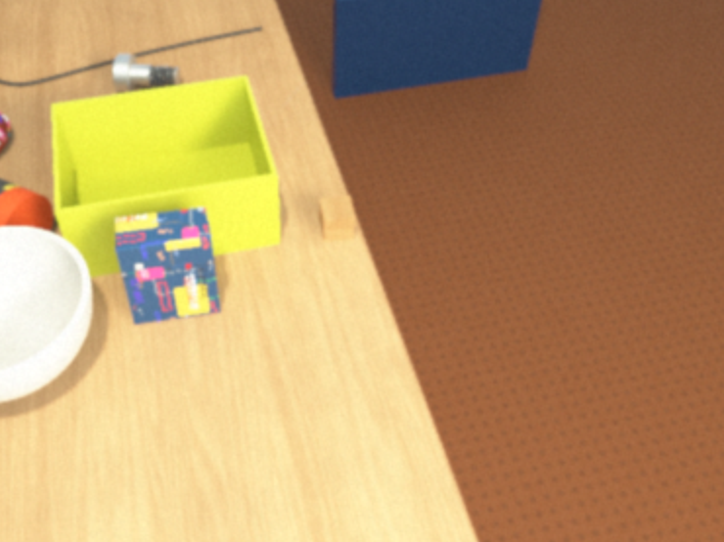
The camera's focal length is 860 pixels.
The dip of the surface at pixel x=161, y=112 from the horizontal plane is 90 deg.
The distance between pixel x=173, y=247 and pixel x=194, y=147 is 15.9 centimetres.
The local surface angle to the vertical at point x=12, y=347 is 90 deg.
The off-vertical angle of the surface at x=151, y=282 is 0 deg.
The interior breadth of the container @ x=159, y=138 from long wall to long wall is 9.8 centimetres.
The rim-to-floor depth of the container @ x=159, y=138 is 5.9 centimetres.
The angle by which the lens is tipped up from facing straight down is 40 deg.
